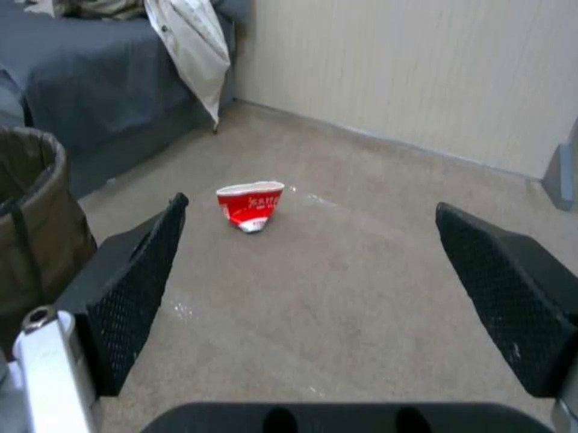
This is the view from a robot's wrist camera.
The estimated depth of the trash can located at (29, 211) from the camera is 32.6 centimeters.
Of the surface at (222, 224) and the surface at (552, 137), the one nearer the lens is the surface at (222, 224).
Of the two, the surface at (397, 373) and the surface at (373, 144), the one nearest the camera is the surface at (397, 373).
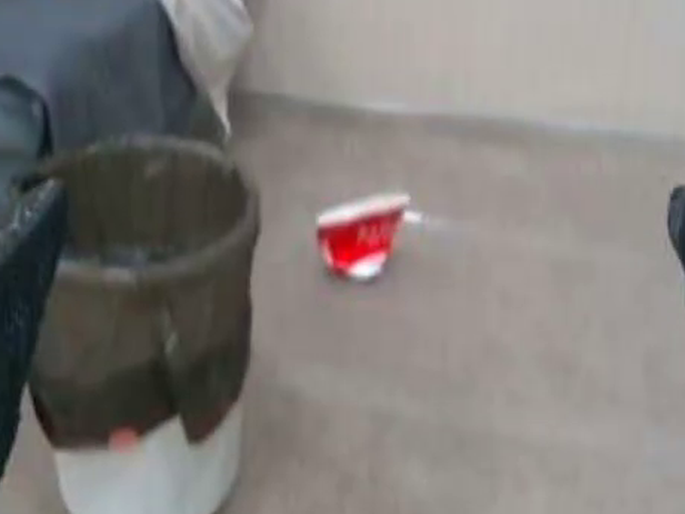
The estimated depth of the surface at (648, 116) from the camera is 161.1 centimeters.
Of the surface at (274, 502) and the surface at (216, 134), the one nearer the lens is the surface at (274, 502).
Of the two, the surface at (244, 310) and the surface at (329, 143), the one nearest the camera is the surface at (244, 310).
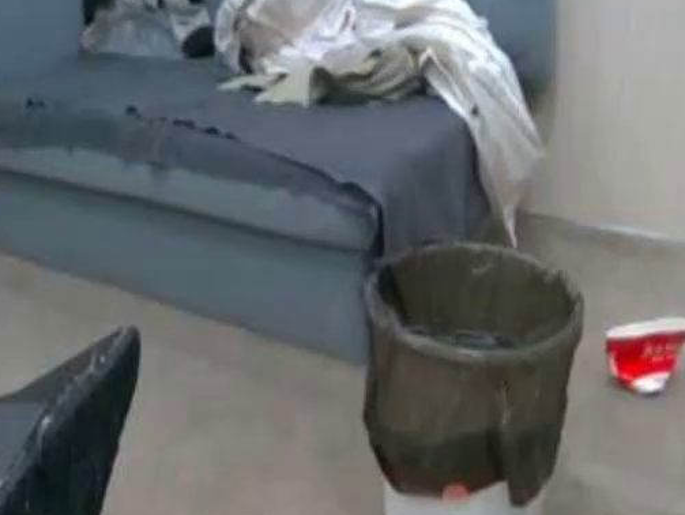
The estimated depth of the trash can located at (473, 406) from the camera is 68.0 centimeters.
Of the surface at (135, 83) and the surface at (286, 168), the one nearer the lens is the surface at (286, 168).
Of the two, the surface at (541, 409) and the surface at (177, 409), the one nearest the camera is the surface at (541, 409).
